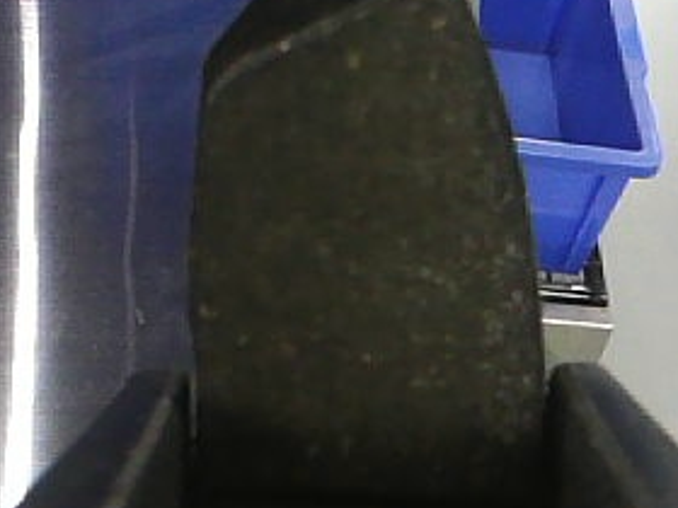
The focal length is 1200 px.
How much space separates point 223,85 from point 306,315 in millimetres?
24

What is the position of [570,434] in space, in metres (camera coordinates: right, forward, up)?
(0.020, 0.106, -0.016)

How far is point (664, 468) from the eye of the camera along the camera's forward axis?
0.317 feet

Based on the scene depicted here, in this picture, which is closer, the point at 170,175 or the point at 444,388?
the point at 444,388

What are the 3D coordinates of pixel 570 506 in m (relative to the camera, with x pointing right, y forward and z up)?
(0.020, 0.106, -0.022)

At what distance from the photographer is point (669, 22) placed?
1.772m

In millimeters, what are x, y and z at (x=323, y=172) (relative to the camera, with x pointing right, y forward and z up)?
(-1, 114, 8)

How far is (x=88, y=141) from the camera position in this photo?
43.0 centimetres

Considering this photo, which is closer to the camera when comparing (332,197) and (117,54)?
(332,197)

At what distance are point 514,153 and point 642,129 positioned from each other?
999mm

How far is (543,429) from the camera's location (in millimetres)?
115

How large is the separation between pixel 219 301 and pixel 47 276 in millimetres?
290

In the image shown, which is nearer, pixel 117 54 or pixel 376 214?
pixel 376 214

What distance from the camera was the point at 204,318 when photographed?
115 millimetres

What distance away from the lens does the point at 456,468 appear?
0.380ft

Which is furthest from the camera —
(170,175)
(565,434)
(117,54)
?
(117,54)

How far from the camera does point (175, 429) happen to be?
0.106 metres

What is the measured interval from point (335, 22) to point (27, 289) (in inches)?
11.61

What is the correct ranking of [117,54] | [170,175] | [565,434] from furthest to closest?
[117,54] → [170,175] → [565,434]

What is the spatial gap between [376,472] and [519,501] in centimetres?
1.4

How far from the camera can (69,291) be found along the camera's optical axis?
389mm

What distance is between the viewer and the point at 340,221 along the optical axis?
0.376 feet

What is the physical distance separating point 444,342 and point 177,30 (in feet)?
1.225
